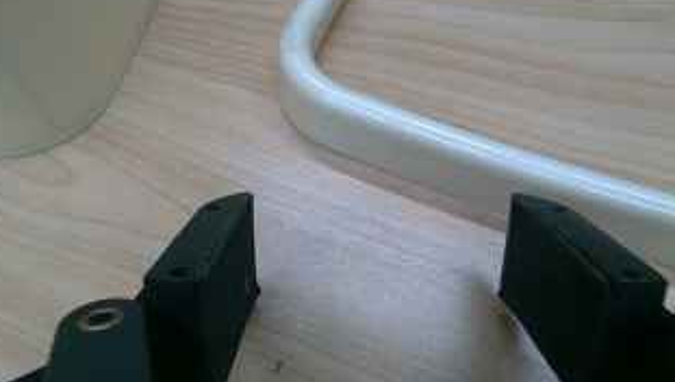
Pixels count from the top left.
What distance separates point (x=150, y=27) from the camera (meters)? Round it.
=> About 0.16 meters.
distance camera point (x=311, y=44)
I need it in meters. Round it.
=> About 0.14 meters.
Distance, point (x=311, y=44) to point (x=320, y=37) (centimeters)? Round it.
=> About 1 centimeter.
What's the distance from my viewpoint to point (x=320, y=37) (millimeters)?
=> About 144 millimeters.
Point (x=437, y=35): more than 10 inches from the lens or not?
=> No.
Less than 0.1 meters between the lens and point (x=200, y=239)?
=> Yes.
